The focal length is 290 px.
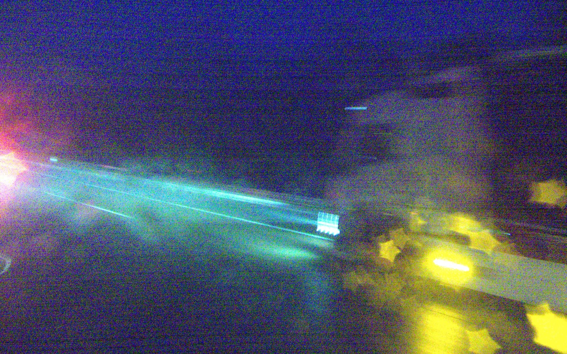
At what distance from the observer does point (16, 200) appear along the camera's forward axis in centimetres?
807

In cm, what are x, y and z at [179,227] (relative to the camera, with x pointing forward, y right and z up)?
(805, -292, -114)

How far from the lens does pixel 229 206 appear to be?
1605 centimetres

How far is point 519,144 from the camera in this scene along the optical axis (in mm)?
4573

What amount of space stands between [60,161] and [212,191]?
19479 mm

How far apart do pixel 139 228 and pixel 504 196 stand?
25.1ft

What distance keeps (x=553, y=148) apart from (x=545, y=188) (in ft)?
1.87

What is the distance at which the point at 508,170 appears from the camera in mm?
4614

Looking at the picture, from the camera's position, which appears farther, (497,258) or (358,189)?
(358,189)

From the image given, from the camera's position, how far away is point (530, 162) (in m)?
4.47

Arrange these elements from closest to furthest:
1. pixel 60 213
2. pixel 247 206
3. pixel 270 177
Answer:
pixel 60 213, pixel 247 206, pixel 270 177

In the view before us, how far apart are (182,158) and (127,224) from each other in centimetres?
3980

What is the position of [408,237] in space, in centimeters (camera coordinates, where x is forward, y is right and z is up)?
(526, 224, -92)

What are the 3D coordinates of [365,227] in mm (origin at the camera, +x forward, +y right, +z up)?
(5739, 1582, -805)

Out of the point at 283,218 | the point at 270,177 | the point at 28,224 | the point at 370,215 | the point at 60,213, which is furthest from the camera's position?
the point at 270,177

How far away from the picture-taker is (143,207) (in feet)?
35.8

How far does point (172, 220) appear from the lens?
29.4 feet

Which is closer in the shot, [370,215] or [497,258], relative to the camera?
[497,258]

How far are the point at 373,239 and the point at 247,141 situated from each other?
111ft

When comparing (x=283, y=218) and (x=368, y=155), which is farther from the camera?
(x=283, y=218)

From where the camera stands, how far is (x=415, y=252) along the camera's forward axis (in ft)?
17.0

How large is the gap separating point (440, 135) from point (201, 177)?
29.1m

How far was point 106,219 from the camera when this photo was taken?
779cm
